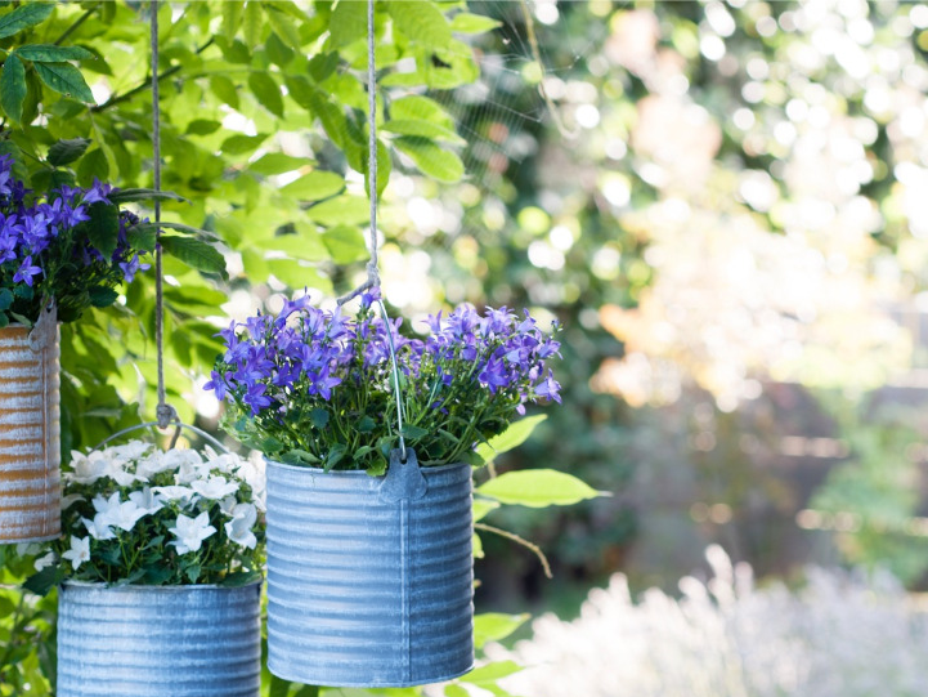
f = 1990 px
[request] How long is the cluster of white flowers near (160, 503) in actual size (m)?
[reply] 0.12
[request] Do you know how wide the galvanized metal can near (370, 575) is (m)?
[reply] 0.12
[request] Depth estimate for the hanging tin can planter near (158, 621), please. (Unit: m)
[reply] 1.22
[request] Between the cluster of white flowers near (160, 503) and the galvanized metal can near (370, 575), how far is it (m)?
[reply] 0.16
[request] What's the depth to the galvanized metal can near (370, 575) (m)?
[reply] 1.16
